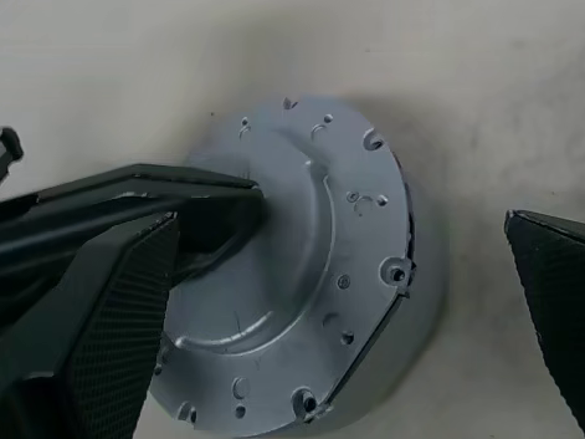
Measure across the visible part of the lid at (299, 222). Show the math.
True size ≈ 8.9 cm
Edges: (264, 432), (320, 99)
Size in the image = √((320 − 264)² + (432 − 99)²) = 338 px
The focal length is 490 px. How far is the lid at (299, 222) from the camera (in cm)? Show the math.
Depth = focal length × true size / size in the image = 490 × 8.9 / 338 = 12.9 cm
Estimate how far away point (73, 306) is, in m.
0.063
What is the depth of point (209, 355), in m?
0.130
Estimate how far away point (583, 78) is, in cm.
13.8
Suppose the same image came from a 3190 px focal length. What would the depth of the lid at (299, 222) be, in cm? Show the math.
Depth = focal length × true size / size in the image = 3190 × 8.9 / 338 = 84.0 cm
